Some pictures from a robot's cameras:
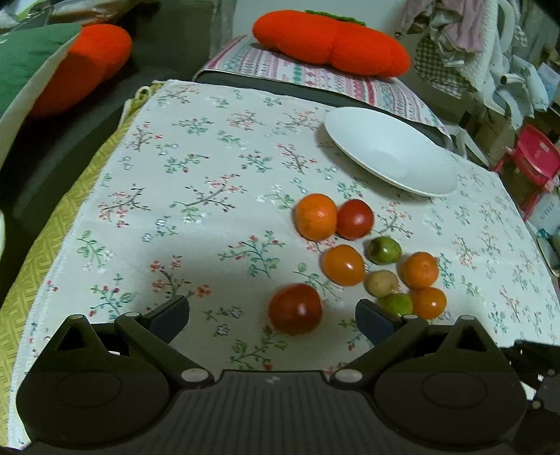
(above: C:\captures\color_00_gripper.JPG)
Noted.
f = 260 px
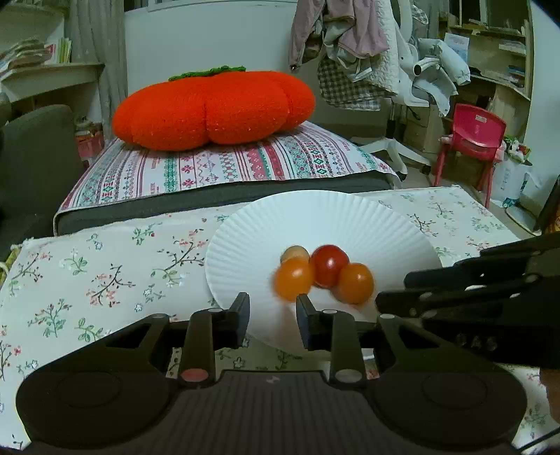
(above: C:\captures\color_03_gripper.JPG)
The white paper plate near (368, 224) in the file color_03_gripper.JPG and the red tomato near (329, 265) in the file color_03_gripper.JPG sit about 3.5 inches from each other.
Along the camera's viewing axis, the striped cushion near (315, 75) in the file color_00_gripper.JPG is 16.8 inches out.
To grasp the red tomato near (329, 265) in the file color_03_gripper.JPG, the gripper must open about 1.2 inches.
